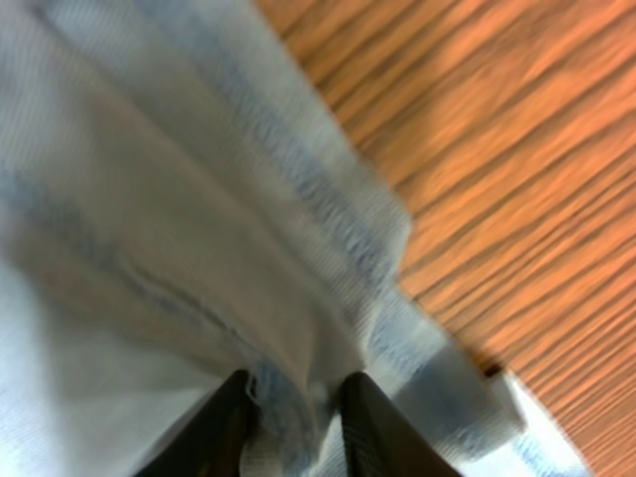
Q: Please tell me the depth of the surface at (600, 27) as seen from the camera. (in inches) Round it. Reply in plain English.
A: The range from the camera to the surface at (600, 27) is 4 in.
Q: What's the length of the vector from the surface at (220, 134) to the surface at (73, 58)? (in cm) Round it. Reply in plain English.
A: Measured point to point, the surface at (220, 134) and the surface at (73, 58) are 3 cm apart.
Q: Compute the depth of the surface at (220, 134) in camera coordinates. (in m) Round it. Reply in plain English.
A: The range from the camera to the surface at (220, 134) is 0.09 m.
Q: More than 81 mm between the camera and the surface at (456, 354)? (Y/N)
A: Y
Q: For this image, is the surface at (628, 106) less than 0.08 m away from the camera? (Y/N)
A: N
